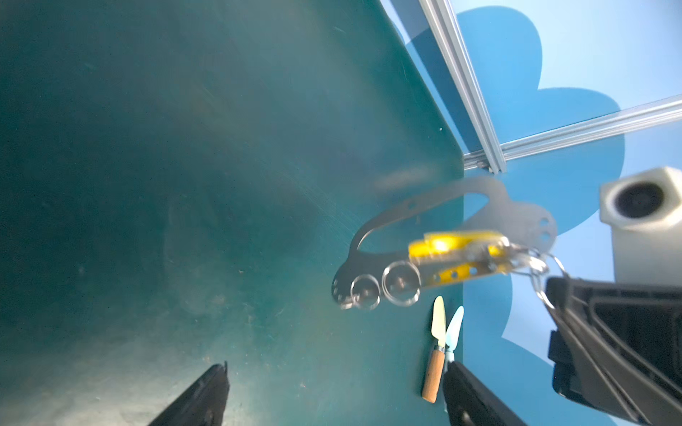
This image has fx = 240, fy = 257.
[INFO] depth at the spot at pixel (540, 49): 45.0 centimetres.
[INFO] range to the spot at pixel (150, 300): 14.3 centimetres.
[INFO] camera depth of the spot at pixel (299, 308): 22.5 centimetres.
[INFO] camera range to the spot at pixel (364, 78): 34.9 centimetres.
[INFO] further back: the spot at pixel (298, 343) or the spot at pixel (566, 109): The spot at pixel (566, 109).
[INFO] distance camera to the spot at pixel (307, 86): 26.5 centimetres.
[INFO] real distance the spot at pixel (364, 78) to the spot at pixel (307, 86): 11.9 centimetres.
